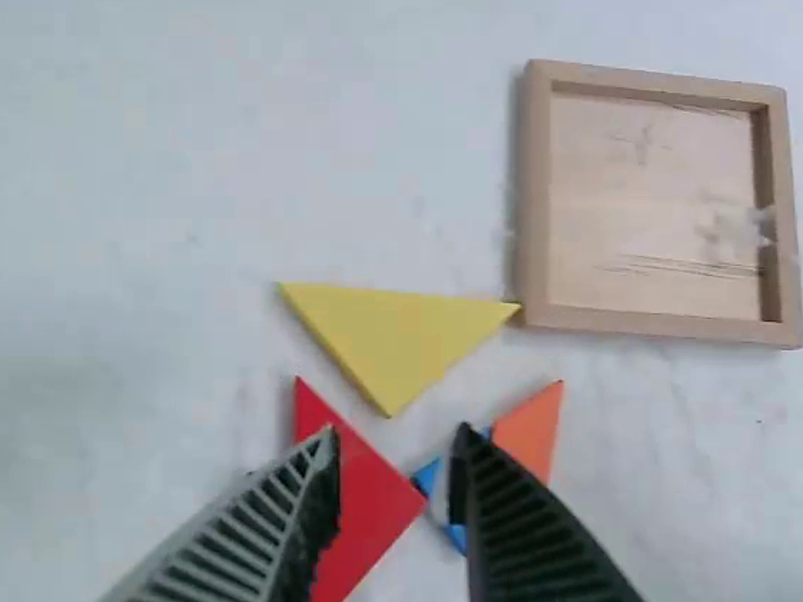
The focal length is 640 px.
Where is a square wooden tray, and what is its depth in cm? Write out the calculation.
Location: (534, 192)
Edge pixels: (512, 192), (795, 214)
Apparent size = √((795 − 512)² + (214 − 192)²) = 284 px
True size ≈ 12.6 cm
Depth = focal length × true size ÷ apparent size = 640 × 12.6 ÷ 284 = 28.4 cm
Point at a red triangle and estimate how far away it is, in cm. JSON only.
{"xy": [359, 512], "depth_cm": 23.1}
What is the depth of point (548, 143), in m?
0.278
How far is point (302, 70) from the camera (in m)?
0.277
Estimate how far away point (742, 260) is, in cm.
27.8
